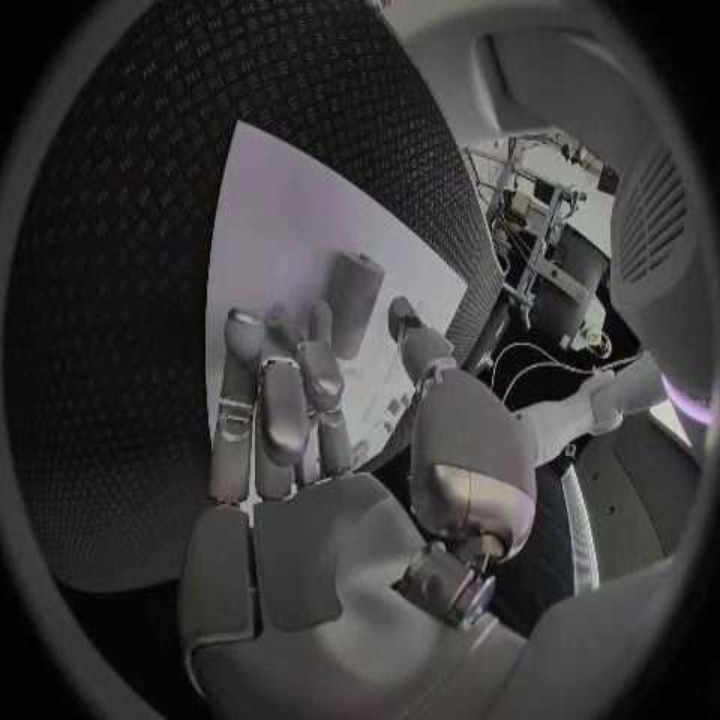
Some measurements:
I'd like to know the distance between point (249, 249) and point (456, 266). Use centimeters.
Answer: My estimate is 28.8 cm.
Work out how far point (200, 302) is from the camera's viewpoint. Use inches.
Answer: Its depth is about 3.7 in.
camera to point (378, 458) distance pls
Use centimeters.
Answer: That's 52.5 cm.
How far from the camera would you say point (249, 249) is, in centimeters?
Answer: 9.7 cm, roughly.
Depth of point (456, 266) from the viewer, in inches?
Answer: It's about 10.8 in away.
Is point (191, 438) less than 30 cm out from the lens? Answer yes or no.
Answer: yes
